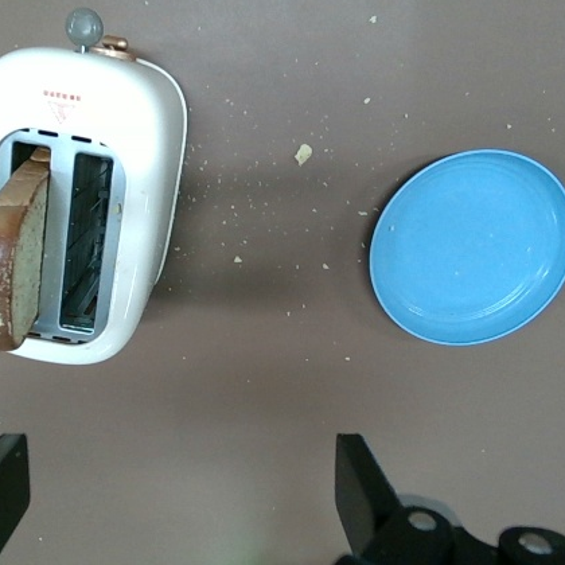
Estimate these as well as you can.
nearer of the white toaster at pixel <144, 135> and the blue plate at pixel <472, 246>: The white toaster
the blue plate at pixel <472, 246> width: 8in
